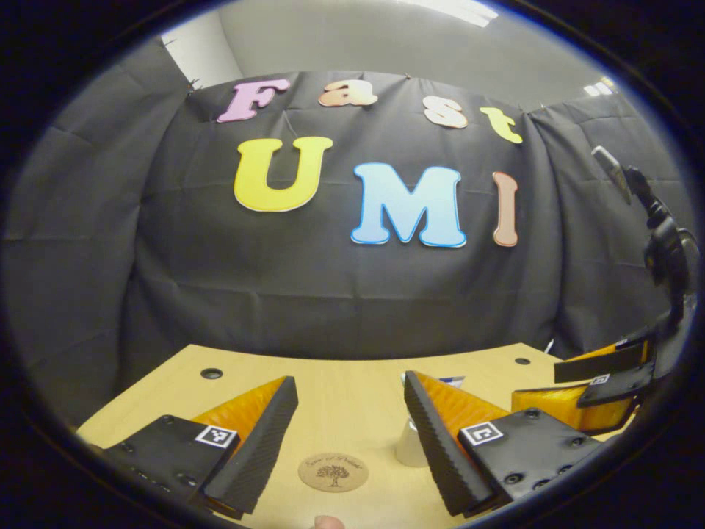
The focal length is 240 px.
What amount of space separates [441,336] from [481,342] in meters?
0.209

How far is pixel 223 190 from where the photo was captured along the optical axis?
2.415ft

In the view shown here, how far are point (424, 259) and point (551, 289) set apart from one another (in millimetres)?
769

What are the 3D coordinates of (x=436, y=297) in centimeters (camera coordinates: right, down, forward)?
(30.9, 13.5, 81.6)

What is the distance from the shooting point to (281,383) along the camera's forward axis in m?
0.130

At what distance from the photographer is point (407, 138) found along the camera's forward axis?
86.6cm

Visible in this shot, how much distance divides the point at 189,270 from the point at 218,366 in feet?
1.342

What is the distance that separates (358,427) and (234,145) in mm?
1122

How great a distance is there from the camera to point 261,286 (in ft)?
2.440

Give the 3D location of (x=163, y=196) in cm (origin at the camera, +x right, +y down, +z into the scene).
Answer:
(-76.7, -32.2, 68.6)

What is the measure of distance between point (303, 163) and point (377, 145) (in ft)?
1.037

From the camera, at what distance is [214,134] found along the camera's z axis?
759mm

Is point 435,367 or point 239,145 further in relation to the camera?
point 239,145

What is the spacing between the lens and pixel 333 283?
2.574 ft

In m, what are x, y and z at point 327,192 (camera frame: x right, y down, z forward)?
(-0.087, -0.290, 0.798)

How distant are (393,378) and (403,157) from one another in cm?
90.1

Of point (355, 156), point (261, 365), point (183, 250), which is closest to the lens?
point (261, 365)

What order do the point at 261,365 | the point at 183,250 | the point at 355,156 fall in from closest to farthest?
the point at 261,365 < the point at 183,250 < the point at 355,156

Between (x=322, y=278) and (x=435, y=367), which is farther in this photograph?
(x=322, y=278)

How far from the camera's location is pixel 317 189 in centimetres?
79.4

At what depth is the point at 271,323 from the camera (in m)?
0.745

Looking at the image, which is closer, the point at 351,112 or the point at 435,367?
the point at 435,367

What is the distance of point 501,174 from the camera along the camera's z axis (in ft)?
2.868
